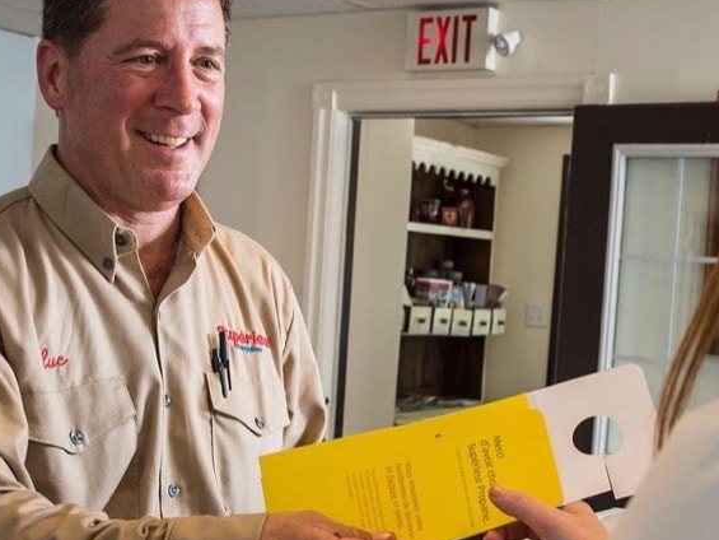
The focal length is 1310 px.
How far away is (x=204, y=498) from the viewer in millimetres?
1611

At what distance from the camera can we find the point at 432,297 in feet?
20.3

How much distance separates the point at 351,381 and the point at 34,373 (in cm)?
350

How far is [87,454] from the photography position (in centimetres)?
152

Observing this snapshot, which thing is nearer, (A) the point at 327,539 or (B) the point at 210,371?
(A) the point at 327,539

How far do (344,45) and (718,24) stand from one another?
137 centimetres

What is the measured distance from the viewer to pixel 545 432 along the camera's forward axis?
1160 mm

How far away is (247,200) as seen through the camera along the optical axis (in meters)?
4.98

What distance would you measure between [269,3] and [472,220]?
105 inches

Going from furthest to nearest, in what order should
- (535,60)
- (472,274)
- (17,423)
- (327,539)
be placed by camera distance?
(472,274) > (535,60) > (17,423) > (327,539)

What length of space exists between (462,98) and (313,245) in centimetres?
79

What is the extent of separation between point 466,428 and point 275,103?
12.7 ft

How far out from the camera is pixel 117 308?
1.62 m

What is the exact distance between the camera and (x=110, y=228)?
1.62 m

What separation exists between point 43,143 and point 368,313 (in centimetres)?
158

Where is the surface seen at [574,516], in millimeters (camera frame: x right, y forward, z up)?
(201, 1212, -230)

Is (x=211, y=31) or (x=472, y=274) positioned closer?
(x=211, y=31)

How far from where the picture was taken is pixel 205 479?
161cm

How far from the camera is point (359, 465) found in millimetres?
1196

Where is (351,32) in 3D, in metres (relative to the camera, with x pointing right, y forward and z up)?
(-0.02, 4.69, 0.84)

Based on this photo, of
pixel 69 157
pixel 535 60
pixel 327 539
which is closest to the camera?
pixel 327 539

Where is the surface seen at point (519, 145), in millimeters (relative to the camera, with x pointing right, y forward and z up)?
(882, 7197, 679)
